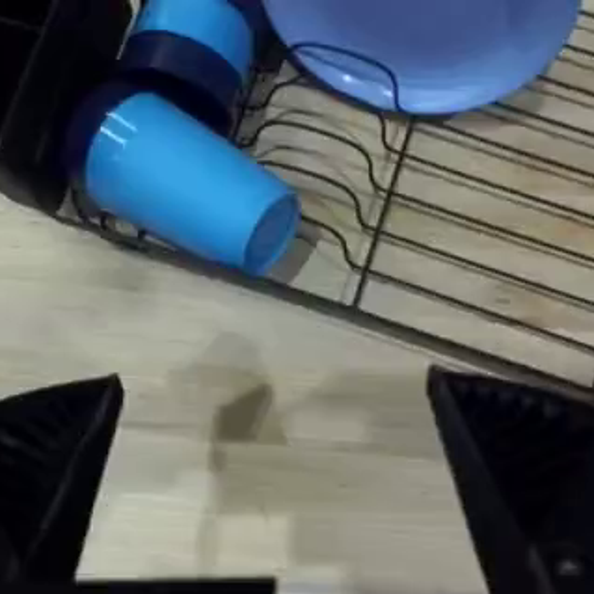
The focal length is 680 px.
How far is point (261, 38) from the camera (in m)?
0.42
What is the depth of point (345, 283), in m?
0.45
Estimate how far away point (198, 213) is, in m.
0.35
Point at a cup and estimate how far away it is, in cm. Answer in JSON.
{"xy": [159, 170], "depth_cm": 35.9}
